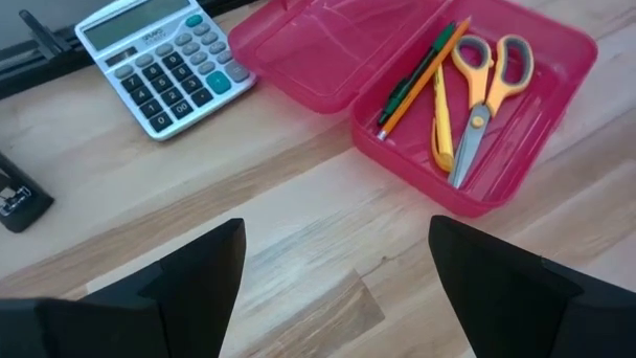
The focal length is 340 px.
Operator: On the wrist camera, does the arm need to shift up or down to be pointed dead at the grey calculator at [153, 40]?
Robot: up
Operator: What is the Euclidean distance from the gripper fingertips to the yellow-handled scissors at [483, 106]? No need to be exact.
Robot: 26 cm
Operator: Which one's closer to my fingers, the red case at [339, 37] or the yellow pen at [441, 134]?
Robot: the yellow pen
Operator: Would the gripper still be short of the grey calculator at [153, 40] after advancing 60 cm in the direction it points?
Robot: no
